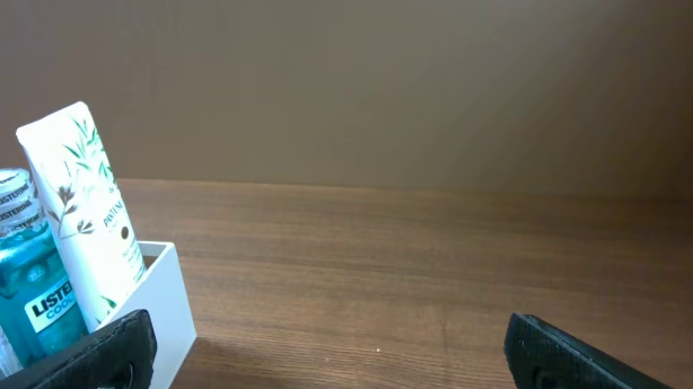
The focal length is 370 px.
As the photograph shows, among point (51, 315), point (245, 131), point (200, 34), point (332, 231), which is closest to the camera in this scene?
point (51, 315)

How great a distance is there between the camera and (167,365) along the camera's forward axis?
0.920 ft

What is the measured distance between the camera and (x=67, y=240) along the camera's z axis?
214 millimetres

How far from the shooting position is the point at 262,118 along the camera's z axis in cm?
59.0

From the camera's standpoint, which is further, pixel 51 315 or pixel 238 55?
pixel 238 55

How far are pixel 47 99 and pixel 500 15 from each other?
72.9cm

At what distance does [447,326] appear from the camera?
1.139 feet

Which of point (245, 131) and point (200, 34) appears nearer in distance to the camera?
point (200, 34)

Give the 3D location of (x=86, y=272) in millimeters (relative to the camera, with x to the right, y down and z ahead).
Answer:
(-164, 49, 225)

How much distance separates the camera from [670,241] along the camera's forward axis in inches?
18.95

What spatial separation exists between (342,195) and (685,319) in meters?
0.431

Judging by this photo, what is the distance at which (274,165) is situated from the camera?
0.625 metres

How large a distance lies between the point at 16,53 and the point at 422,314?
0.730 metres

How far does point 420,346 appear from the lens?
0.325 metres

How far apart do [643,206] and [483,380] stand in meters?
0.463

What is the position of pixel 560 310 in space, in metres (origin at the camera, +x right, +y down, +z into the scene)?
(0.214, 0.117, 0.368)

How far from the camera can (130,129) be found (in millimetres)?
617

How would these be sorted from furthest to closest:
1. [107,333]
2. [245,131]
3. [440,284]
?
[245,131] > [440,284] > [107,333]

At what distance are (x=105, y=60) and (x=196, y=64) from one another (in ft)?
0.496

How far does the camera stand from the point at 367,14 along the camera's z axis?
510 millimetres

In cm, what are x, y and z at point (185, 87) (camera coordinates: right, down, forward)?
(-25.7, -17.1, 57.8)

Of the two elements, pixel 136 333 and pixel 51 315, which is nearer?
pixel 136 333

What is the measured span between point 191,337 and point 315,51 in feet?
1.351
